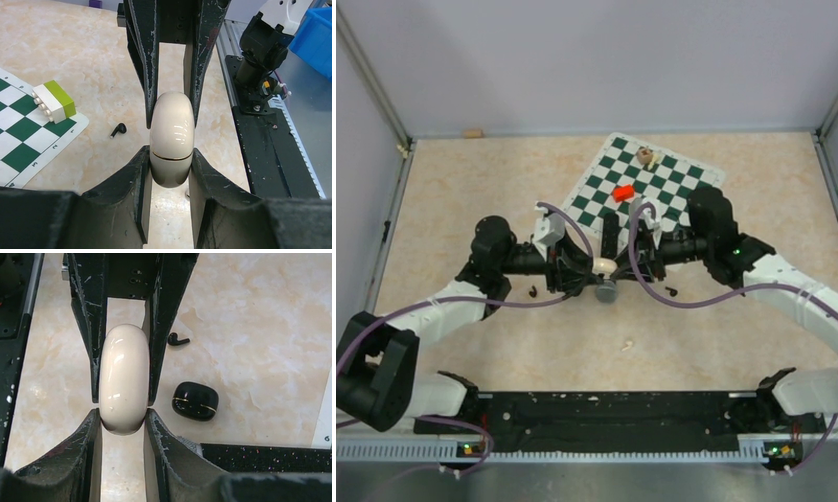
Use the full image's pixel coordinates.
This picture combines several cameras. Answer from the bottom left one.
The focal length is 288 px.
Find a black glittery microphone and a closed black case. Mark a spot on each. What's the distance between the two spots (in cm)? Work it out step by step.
Black glittery microphone: at (302, 457), depth ≈ 28.9 cm
Closed black case: at (195, 400), depth ≈ 33.8 cm
Difference in the image plane ≈ 11.2 cm
Depth difference = 33.8 - 28.9 = 4.9 cm
Distance = √(difference in the image plane² + depth difference²) = √(11.2² + 4.9²) = 12.2 cm
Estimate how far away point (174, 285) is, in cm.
14.3
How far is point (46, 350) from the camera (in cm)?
41.8
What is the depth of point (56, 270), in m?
0.493
